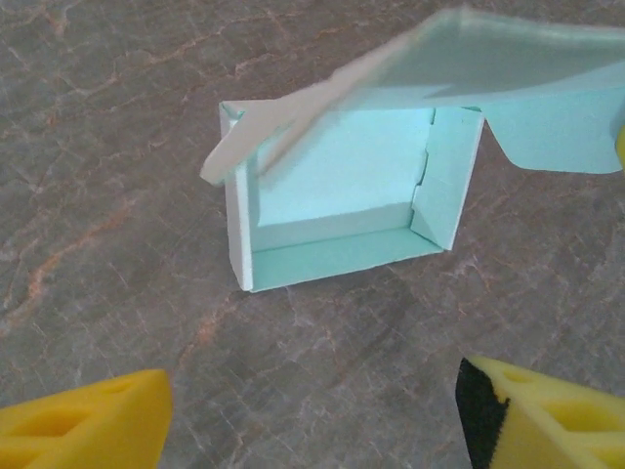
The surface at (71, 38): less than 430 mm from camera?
Yes
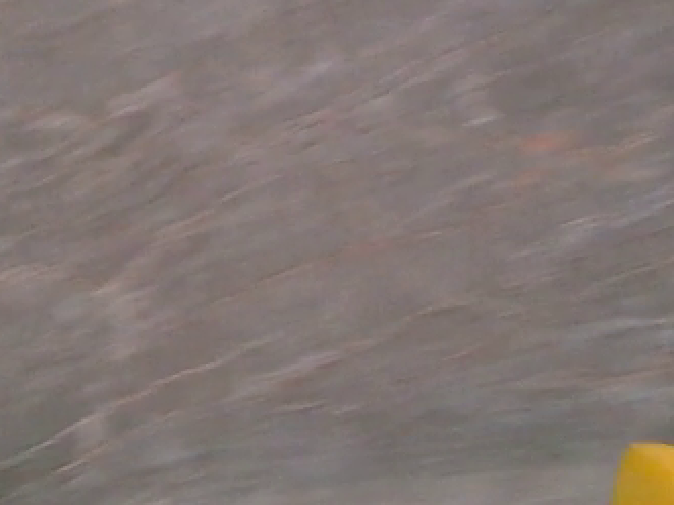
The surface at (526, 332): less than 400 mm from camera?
Yes
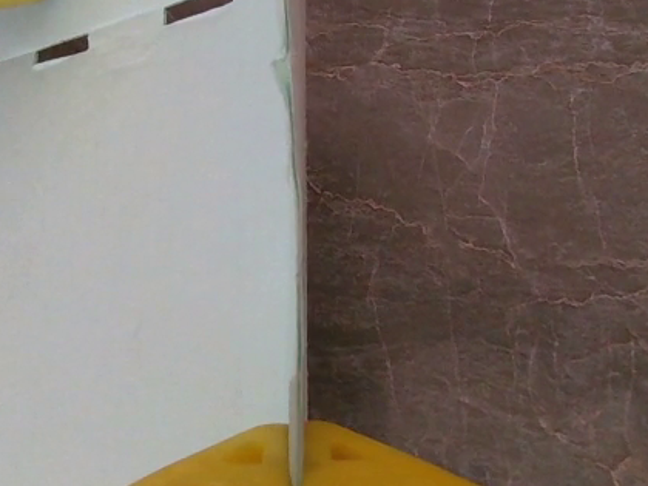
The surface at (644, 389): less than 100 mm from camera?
No
